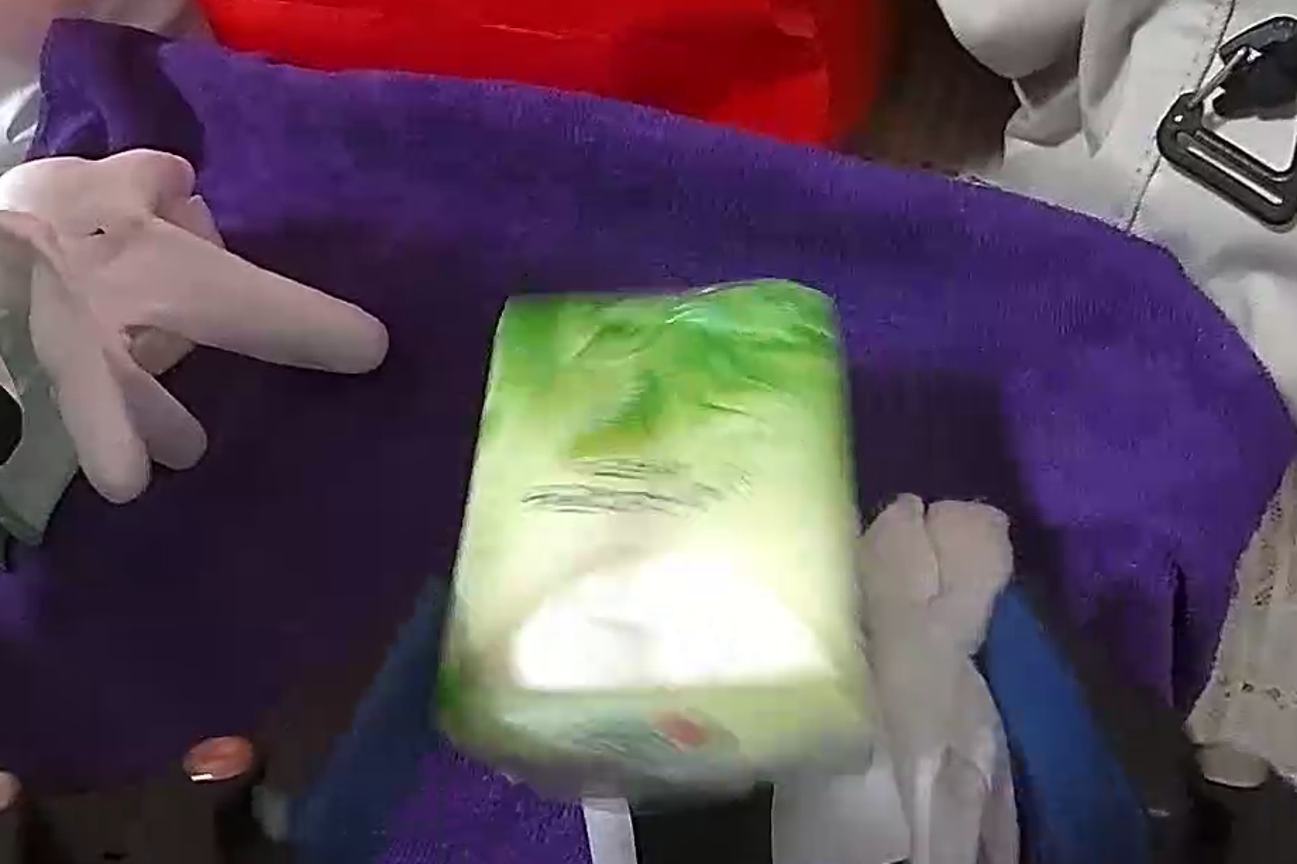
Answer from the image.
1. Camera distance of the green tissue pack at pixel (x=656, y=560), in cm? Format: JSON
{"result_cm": 10}
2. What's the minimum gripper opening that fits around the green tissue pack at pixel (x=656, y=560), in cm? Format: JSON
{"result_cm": 5}
